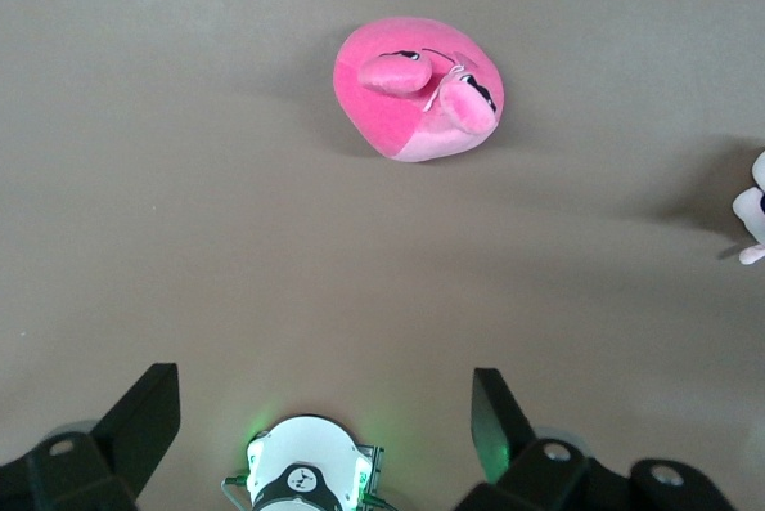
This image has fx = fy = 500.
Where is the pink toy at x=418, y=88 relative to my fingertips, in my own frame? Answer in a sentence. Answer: Relative to the jaws and in their own frame, the pink toy at x=418, y=88 is 2.4 inches right, 5.5 inches up and 10.1 inches forward.
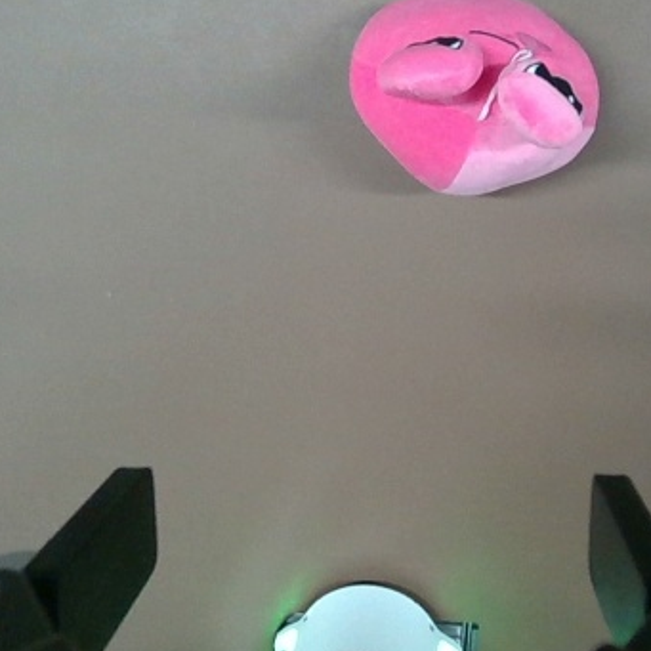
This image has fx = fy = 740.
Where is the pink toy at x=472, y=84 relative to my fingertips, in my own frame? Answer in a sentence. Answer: Relative to the jaws and in their own frame, the pink toy at x=472, y=84 is 1.6 inches right, 5.0 inches up and 10.6 inches forward.
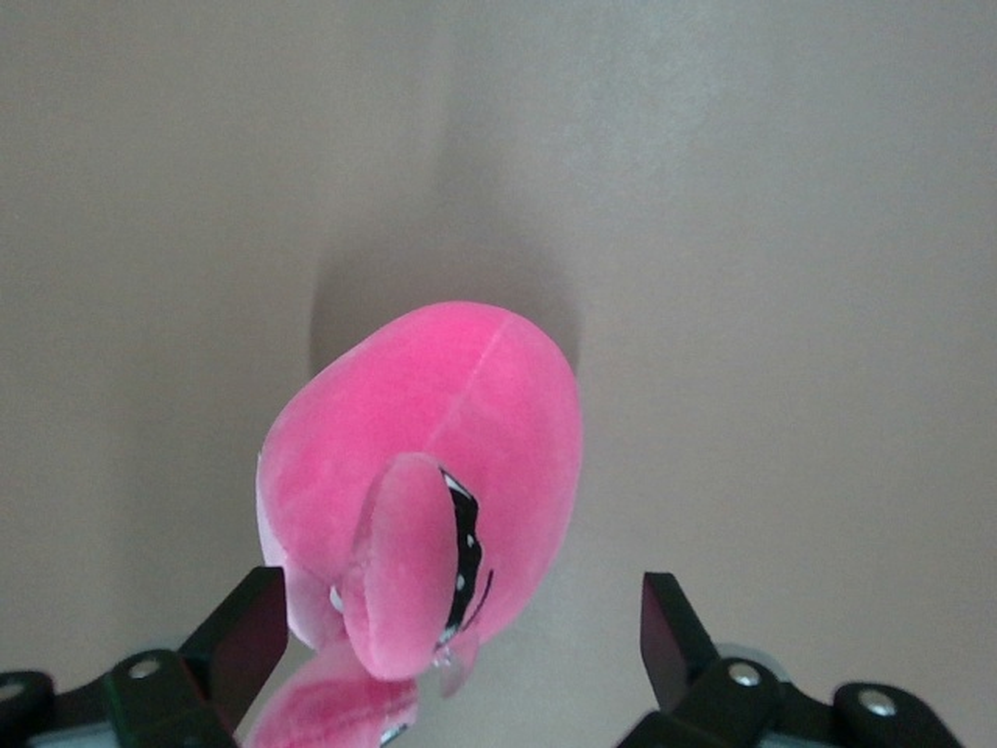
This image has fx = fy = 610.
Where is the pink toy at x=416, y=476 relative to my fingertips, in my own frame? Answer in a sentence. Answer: Relative to the jaws and in their own frame, the pink toy is 0.5 inches left, 1.4 inches up and 0.2 inches forward.
